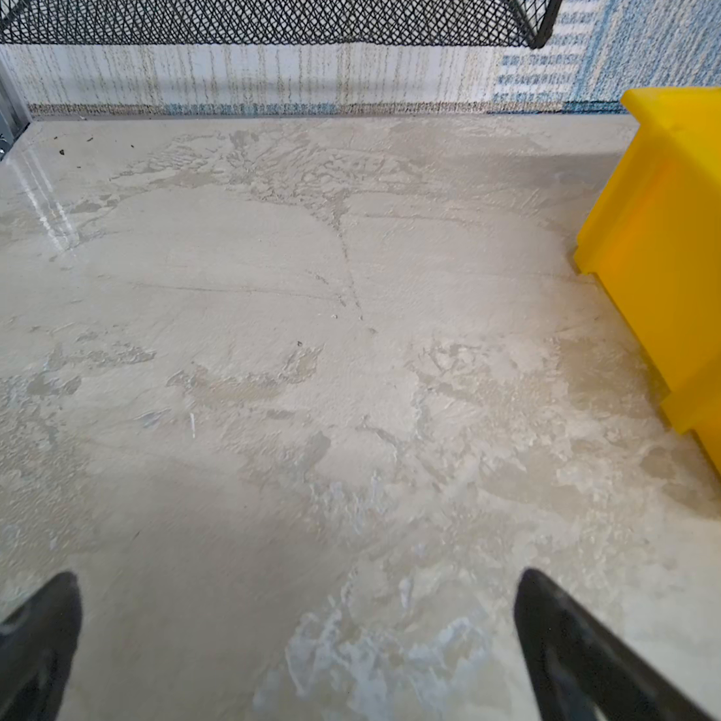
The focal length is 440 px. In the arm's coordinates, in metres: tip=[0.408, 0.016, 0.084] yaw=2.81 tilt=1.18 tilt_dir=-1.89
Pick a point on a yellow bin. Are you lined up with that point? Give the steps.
Yellow bin: pixel (711, 285)
Spot straight below the gripper: (296, 646)
Gap right in the image ≈ 0.157 m
Gap up in the image ≈ 0.097 m
Image right, in the arm's axes = (cos(yaw), sin(yaw)) = (cos(2.81), sin(2.81)) = (-0.946, 0.326)
Image up, in the arm's axes = (-sin(yaw), cos(yaw)) = (-0.326, -0.946)
Move = gap right × image right + gap up × image up = 0.157 × (-0.946, 0.326) + 0.097 × (-0.326, -0.946) = (-0.180, -0.041) m
Goal = tip + move = (0.408, 0.016) + (-0.180, -0.041) = (0.228, -0.025) m
Distance to move = √((-0.180)² + (-0.041)²) = 0.185 m
Lined up (within 0.02 m)? 0.185 ≥ 0.02, so no
